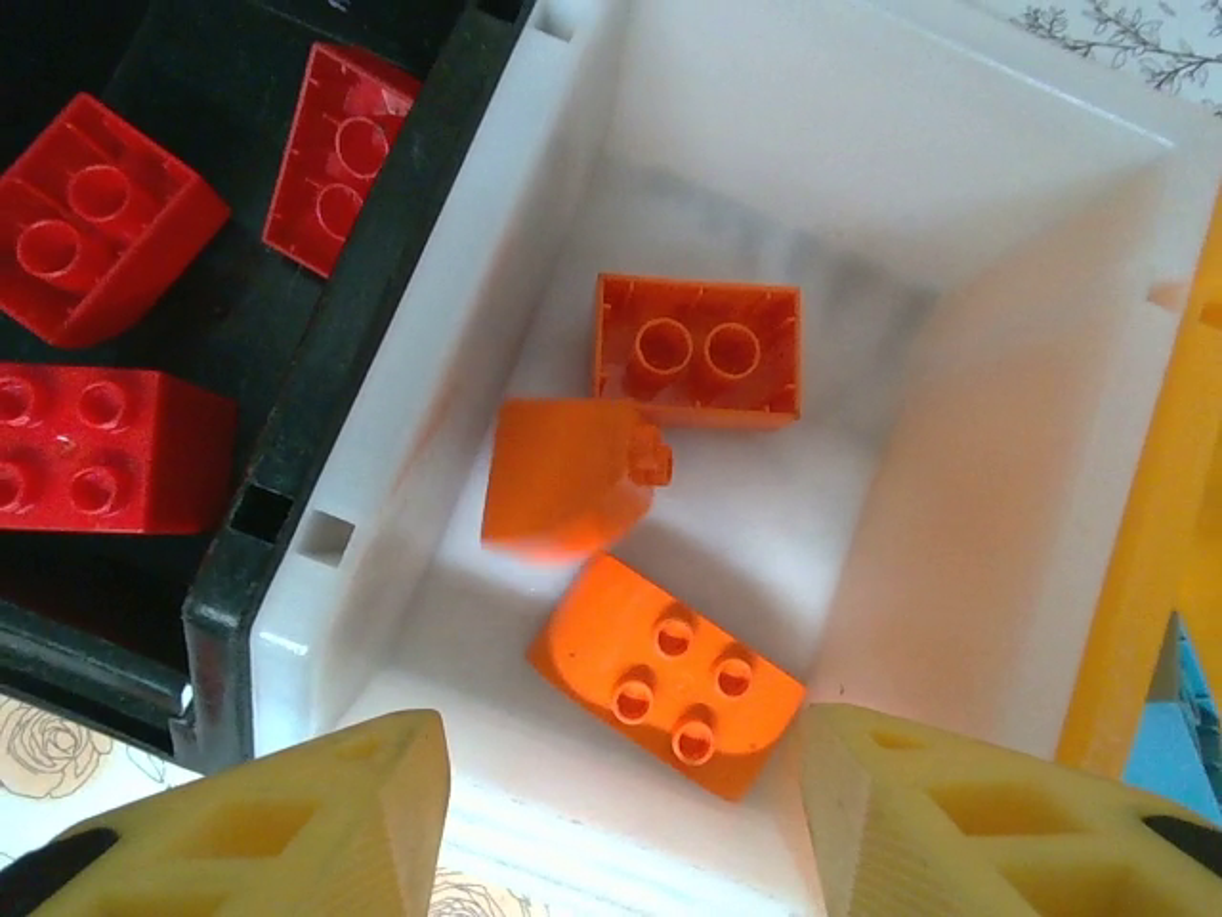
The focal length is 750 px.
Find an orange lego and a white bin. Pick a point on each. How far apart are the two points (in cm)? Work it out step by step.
Orange lego: at (652, 667), depth ≈ 16.6 cm
White bin: at (978, 201), depth ≈ 16.0 cm
Offset in the image plane ≈ 12.4 cm
Depth offset = 16.6 − 16.0 = 0.6 cm
Total distance = √(offset in the image plane² + depth offset²) = √(12.4² + 0.6²) = 12.4 cm
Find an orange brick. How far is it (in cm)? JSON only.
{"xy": [579, 463], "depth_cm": 14.7}
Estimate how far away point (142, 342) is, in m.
0.179
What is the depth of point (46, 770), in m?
0.170
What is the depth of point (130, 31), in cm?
18.4
